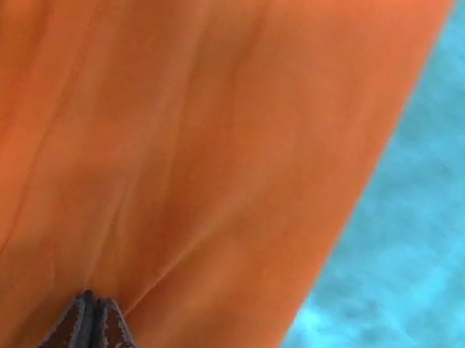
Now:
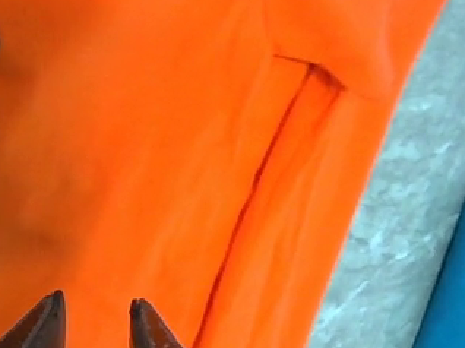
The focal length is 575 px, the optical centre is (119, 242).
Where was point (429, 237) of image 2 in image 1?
out of view
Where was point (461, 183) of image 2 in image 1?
out of view
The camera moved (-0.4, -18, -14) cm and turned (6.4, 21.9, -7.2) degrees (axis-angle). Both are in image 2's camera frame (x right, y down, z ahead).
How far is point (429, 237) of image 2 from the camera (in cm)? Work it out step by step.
Match in image 1: out of view, so can't triangulate
Estimated depth ≈ 39.9 cm
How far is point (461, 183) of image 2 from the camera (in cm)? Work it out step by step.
Match in image 1: out of view, so can't triangulate
Estimated depth ≈ 40.1 cm
